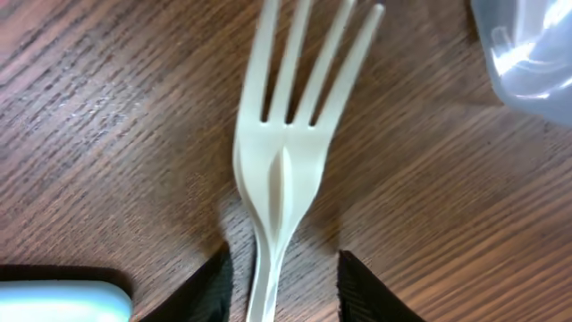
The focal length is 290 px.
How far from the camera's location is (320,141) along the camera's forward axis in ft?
0.266

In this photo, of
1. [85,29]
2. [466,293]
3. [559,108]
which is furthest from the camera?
[466,293]

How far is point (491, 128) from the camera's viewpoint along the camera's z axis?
9.2 centimetres

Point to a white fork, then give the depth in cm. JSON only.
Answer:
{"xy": [279, 170], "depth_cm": 8.0}

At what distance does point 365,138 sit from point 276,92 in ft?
0.098

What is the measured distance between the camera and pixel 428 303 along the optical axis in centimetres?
12.4

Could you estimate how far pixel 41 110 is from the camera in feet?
0.224

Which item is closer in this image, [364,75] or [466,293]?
[364,75]

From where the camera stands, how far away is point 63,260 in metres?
0.086

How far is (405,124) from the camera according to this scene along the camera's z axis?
0.282ft

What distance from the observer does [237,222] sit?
90 millimetres

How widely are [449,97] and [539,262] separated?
0.320 ft

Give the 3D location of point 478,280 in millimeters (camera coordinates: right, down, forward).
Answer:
(82, 51, 123)

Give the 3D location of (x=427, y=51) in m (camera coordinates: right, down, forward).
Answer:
(0.038, -0.030, 0.078)

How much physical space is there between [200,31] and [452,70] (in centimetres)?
6.9

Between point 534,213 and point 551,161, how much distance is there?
0.88 inches

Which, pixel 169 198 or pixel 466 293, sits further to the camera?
pixel 466 293

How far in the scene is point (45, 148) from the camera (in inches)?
2.83
